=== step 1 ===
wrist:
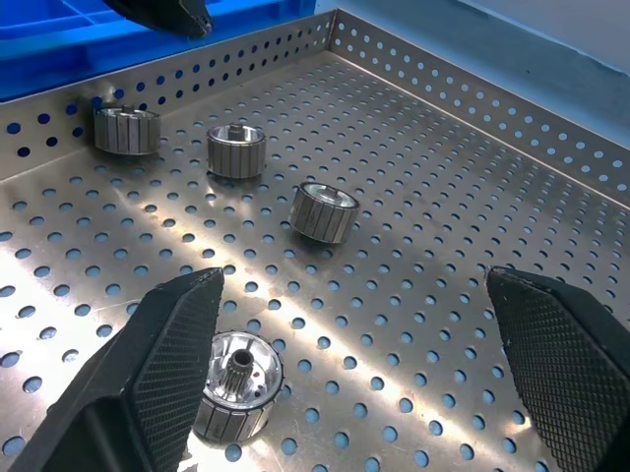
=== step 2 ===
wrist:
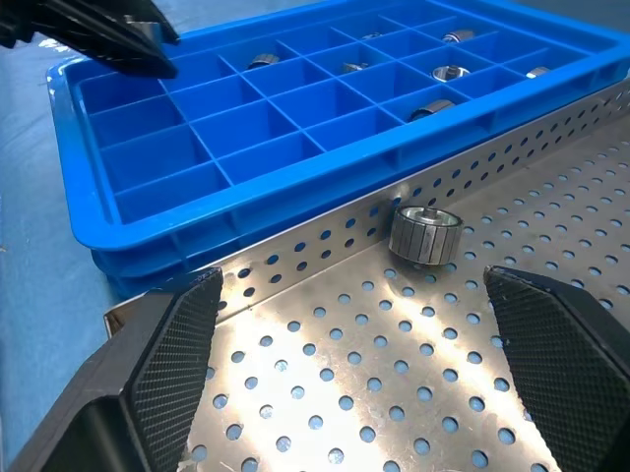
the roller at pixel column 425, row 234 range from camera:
20cm
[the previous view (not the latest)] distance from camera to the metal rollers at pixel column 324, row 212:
22cm
